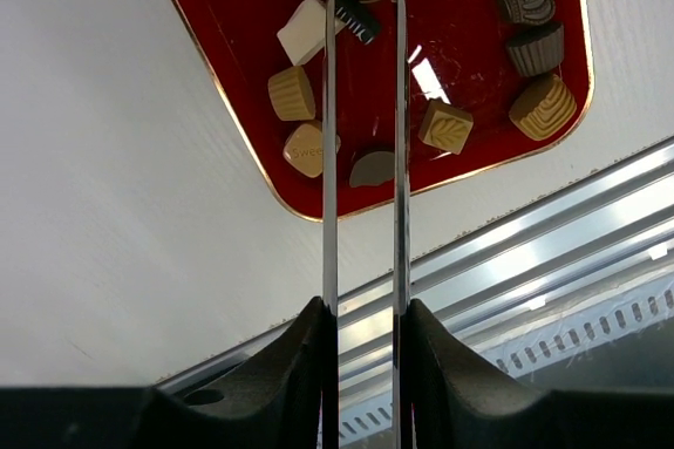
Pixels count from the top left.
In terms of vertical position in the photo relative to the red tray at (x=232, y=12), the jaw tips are further down.
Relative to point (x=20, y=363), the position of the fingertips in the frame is higher.
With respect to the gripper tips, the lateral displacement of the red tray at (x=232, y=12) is 6.2 centimetres to the left.
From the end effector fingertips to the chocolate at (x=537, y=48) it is 14.8 centimetres.
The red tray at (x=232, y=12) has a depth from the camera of 21.2 centimetres.
